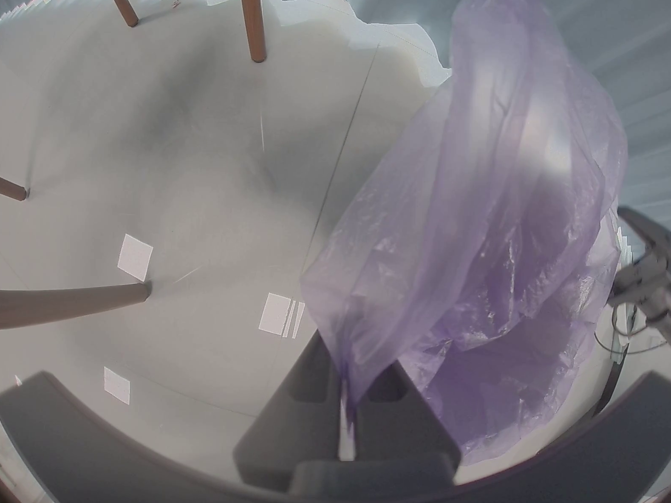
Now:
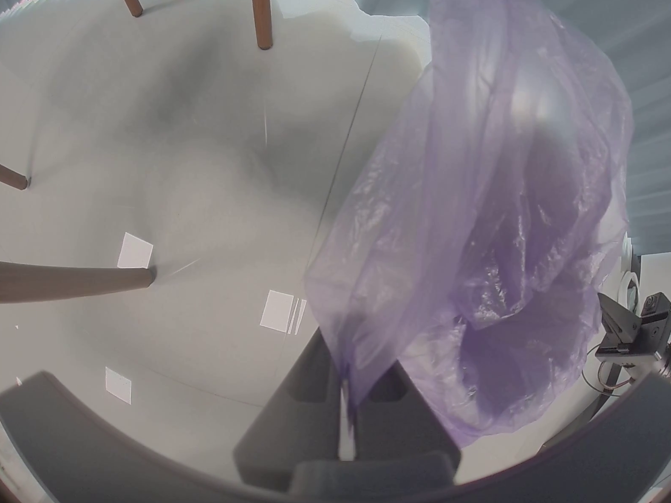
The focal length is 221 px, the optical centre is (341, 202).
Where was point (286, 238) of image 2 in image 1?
[282, 247]
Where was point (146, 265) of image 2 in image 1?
[142, 279]
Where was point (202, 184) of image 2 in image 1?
[199, 194]
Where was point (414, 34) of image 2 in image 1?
[410, 42]
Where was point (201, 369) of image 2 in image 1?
[199, 375]
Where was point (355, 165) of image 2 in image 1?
[351, 174]
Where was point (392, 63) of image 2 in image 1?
[388, 70]
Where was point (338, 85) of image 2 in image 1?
[334, 93]
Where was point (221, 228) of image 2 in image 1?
[219, 237]
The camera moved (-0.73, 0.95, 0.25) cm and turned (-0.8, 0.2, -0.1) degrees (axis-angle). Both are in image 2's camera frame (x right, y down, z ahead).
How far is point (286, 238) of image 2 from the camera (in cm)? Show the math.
Same point in image 1: (282, 247)
Lens distortion: small
Without the rotation = (282, 247) rotated by (0.8, -0.2, 0.1) degrees = (281, 244)
Parallax in y = 244 − 238 = 6 px, too small to triangulate
Estimated depth ≈ 29.9 cm
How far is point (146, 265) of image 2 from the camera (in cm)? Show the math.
Same point in image 1: (142, 279)
Lens distortion: too large to triangulate
Estimated depth ≈ 24.2 cm
